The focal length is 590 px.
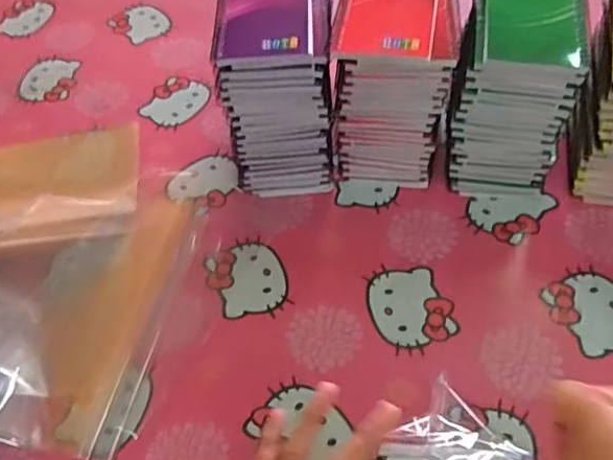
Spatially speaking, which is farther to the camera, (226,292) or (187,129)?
(187,129)

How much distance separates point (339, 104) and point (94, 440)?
353 mm

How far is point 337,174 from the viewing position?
0.618m

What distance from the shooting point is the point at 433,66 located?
485 millimetres

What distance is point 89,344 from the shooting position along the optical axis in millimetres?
535

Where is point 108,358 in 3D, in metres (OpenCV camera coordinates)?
(-0.173, 0.113, 0.525)

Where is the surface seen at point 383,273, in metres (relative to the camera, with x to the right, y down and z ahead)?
(0.075, 0.042, 0.559)

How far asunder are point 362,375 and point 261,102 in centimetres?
25.7

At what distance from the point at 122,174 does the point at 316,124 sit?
0.777ft

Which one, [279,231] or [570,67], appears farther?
[279,231]

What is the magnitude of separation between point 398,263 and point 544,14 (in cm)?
25.2

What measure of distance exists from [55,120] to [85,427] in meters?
0.395

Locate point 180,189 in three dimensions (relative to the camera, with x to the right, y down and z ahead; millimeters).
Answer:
(-135, -43, 644)

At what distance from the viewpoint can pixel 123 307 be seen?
21.83 inches

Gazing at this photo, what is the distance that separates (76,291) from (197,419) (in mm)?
180

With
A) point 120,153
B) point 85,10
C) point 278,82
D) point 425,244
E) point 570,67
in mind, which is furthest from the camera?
point 85,10

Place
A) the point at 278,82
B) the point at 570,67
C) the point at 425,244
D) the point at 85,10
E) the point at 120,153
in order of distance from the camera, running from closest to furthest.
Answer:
the point at 570,67, the point at 278,82, the point at 425,244, the point at 120,153, the point at 85,10

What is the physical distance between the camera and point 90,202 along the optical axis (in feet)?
2.088

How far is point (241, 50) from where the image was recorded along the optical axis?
49.7 centimetres

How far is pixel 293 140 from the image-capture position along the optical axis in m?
0.575

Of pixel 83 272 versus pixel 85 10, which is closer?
pixel 83 272

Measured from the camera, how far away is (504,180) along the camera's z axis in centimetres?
59.3

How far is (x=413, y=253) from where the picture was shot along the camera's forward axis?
56.6 centimetres
